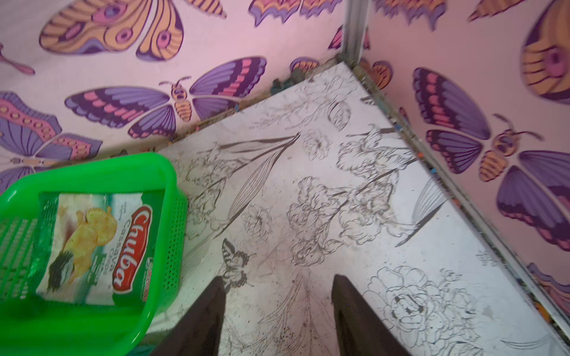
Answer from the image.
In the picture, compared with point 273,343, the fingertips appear higher.
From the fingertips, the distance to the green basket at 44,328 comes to 0.417 meters.
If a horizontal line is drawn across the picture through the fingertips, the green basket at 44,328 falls below it.
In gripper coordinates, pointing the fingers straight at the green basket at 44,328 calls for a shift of 0.338 meters to the left and 0.224 meters down.
